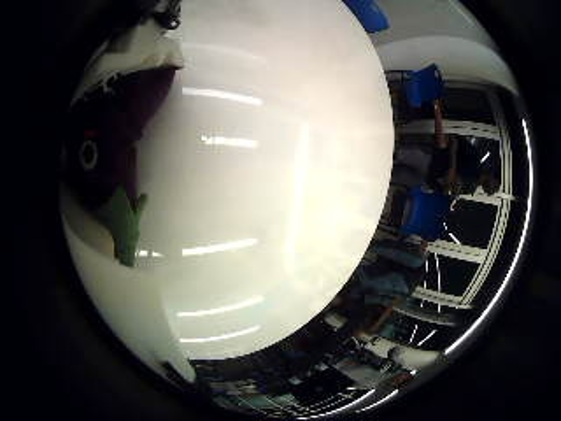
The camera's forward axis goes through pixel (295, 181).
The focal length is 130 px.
<question>How far does the spot at pixel (188, 248) lie from the point of view of this shot, in millimeters?</question>
<answer>The camera is 85 mm from the spot at pixel (188, 248).</answer>
<question>Of the two, the spot at pixel (330, 76) and the spot at pixel (276, 78), which is closest to the camera?</question>
<answer>The spot at pixel (276, 78) is in front.</answer>
<question>Estimate the distance that separates the spot at pixel (288, 228) and the spot at pixel (379, 265). Answer in millimeters.</question>
<answer>They're about 1486 mm apart.</answer>
<question>Measure the straight-line distance from the spot at pixel (188, 248) to the spot at pixel (276, 78). Answer in millimeters.</question>
<answer>Straight line: 191 mm.</answer>
